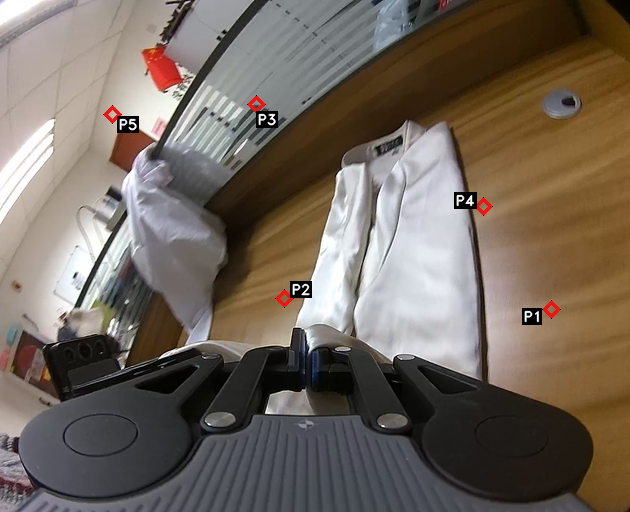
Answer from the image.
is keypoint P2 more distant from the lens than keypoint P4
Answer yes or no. yes
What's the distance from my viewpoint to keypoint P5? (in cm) 310.2 cm
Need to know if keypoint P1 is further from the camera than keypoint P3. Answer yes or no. no
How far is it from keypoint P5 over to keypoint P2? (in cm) 436.9 cm
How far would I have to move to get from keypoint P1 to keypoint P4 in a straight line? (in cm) 14.3 cm
